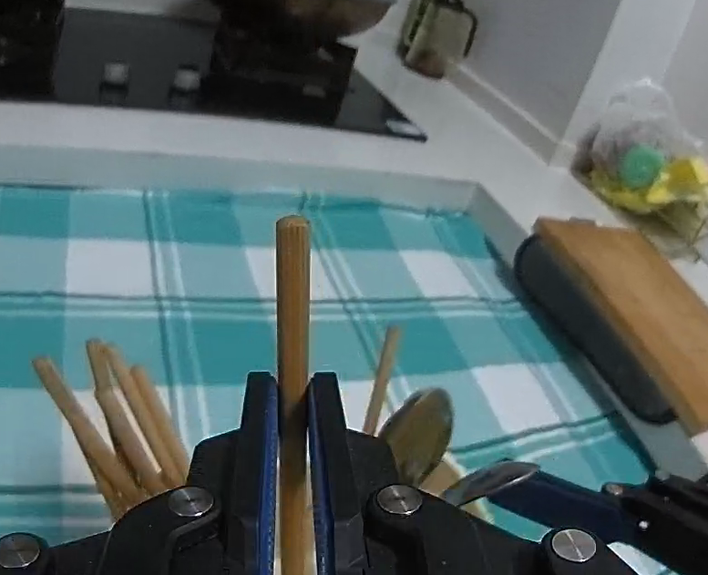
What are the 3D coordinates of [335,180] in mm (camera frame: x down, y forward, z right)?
(-121, 634, -20)

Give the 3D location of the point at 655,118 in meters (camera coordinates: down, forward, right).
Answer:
(-0.256, 0.779, 0.490)

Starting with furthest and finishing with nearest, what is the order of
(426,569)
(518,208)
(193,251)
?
(518,208), (193,251), (426,569)

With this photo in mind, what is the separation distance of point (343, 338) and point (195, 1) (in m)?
0.785

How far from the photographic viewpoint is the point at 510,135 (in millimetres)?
942

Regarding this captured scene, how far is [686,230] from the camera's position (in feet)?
2.640

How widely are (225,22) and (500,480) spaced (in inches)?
32.38

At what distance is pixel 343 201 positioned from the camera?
2.139 feet

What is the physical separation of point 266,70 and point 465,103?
416mm

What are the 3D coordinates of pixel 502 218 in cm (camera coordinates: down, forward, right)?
(-8.3, 68.0, 18.5)

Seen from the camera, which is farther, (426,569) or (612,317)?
(612,317)

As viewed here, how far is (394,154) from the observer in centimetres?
69.9

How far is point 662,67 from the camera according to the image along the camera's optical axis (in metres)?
0.829

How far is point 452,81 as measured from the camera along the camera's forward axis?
3.579 ft

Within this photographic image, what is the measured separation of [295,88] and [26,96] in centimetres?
37.4

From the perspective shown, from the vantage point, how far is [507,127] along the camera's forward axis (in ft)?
3.137

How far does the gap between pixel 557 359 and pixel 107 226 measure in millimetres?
477

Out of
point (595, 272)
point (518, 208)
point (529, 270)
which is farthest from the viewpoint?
point (518, 208)

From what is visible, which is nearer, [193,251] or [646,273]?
[193,251]

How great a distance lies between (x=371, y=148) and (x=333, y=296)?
24.5 centimetres

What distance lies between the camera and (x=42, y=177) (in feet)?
1.604

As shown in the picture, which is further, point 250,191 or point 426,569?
point 250,191

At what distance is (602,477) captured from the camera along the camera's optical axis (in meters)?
0.456
